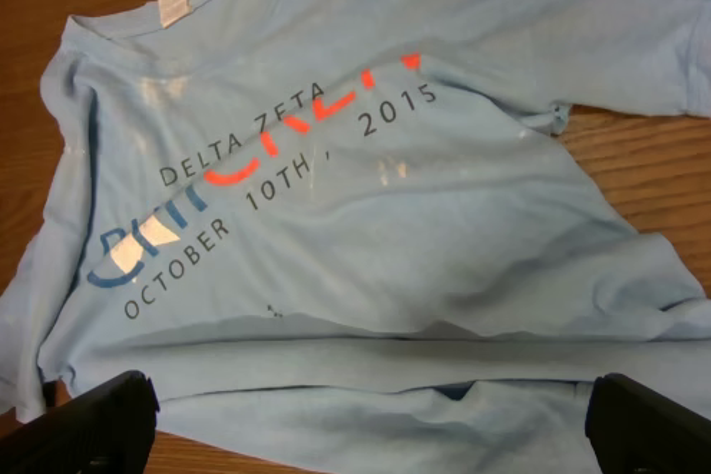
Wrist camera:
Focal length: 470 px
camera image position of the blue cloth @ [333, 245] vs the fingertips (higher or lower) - Higher.
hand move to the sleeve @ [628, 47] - Right 0.161 metres, then up 0.053 metres, then forward 0.242 metres.
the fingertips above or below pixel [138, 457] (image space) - Above.
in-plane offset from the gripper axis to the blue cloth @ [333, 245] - Left 0.029 metres, then down 0.079 metres.
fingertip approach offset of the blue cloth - 0.226 metres.
